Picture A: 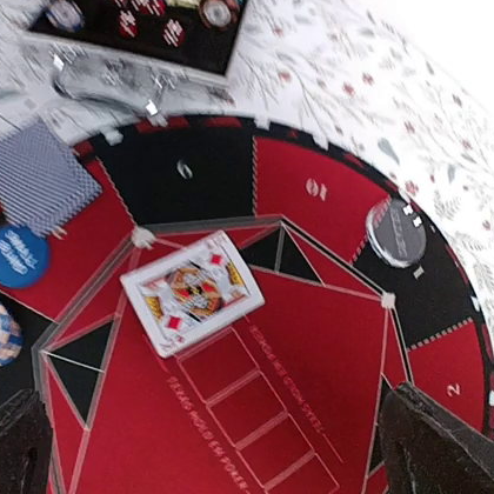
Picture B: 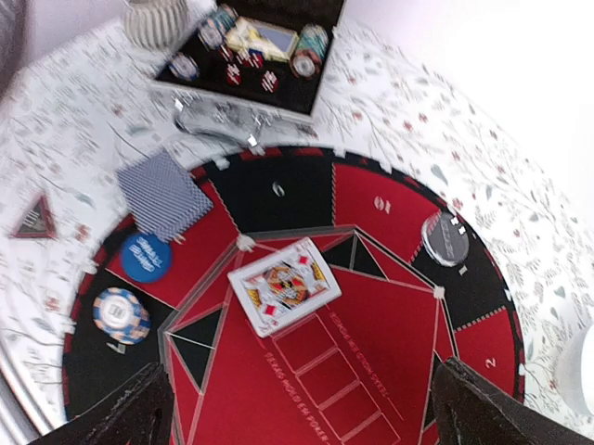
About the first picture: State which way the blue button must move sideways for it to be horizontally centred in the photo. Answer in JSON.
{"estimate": "right"}
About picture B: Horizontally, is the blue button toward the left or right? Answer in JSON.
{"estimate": "left"}
